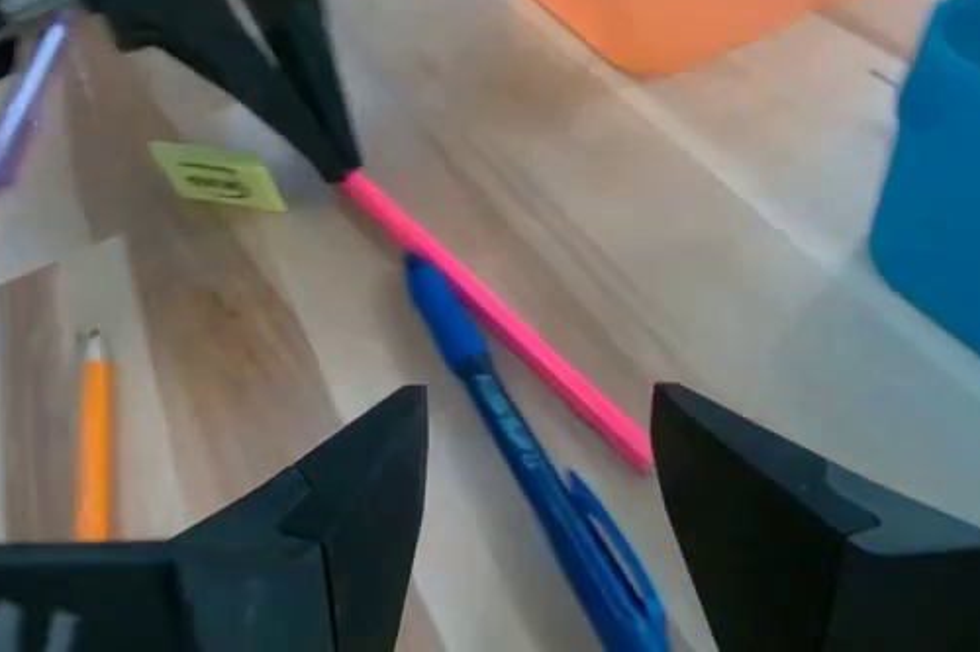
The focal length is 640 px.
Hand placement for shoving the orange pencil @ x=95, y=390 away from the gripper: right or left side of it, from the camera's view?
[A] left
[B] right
B
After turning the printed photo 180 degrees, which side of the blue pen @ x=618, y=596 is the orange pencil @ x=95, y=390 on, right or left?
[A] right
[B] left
A
